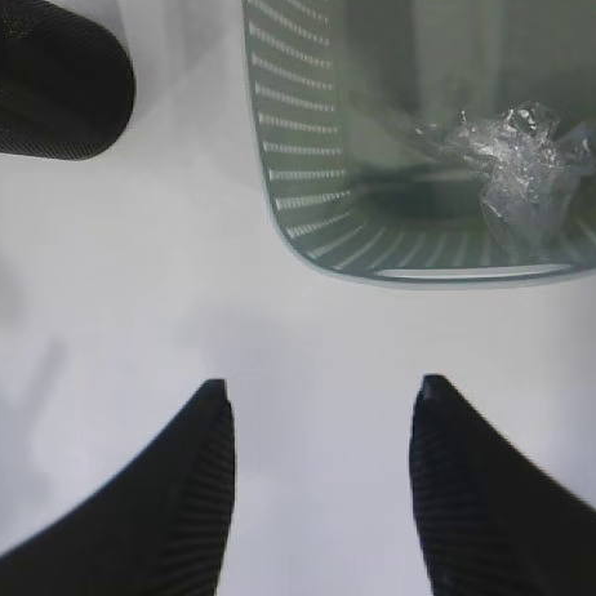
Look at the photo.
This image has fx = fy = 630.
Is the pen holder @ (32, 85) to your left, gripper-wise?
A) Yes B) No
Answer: A
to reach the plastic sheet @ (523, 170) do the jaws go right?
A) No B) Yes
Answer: B
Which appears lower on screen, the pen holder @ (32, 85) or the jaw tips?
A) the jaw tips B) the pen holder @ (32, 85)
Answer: A
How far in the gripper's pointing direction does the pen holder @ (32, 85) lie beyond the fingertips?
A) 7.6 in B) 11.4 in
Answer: A
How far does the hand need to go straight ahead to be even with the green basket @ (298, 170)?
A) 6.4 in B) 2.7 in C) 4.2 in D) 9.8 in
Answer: A
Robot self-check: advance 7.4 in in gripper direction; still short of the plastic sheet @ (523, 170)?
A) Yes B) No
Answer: B
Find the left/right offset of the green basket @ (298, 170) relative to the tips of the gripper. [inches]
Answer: 0.2 in to the left
